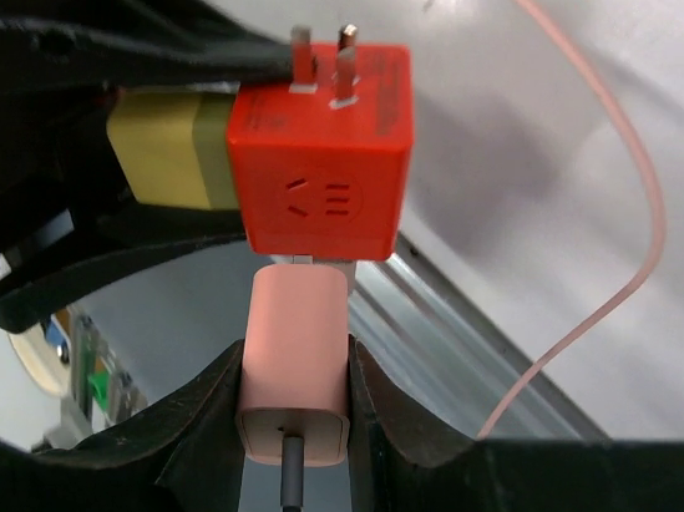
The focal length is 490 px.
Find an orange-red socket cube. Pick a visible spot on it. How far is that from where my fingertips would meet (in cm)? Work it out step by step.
Where the fingertips would meet: at (297, 347), depth ~ 14.9 cm
Orange-red socket cube: at (320, 170), depth ~ 15.7 cm
Ahead = object depth - fingertip depth = 15.7 - 14.9 = 0.8 cm
Right of the fingertips ~ 0.7 cm
Down from the fingertips ~ -5.6 cm
Total distance = sqrt(ahead**2 + right**2 + down**2) = sqrt(0.8**2 + 0.7**2 + (-5.6)**2) = 5.7 cm
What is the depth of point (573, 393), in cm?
25.6
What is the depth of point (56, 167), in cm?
19.1
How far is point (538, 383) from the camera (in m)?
0.271
